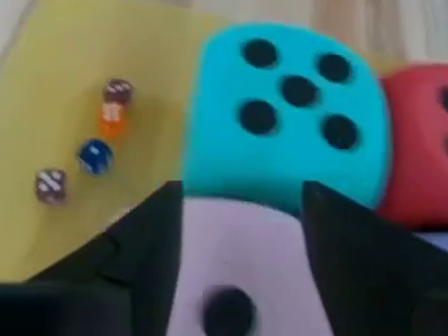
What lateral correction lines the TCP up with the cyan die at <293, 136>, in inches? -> Right 0.9 inches
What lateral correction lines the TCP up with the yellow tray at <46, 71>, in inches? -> Left 4.2 inches
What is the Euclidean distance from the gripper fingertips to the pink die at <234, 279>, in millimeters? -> 33 millimeters
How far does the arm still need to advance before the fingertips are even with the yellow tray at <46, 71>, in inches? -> 6.1 inches
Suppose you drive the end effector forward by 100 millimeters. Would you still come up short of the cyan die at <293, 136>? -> No
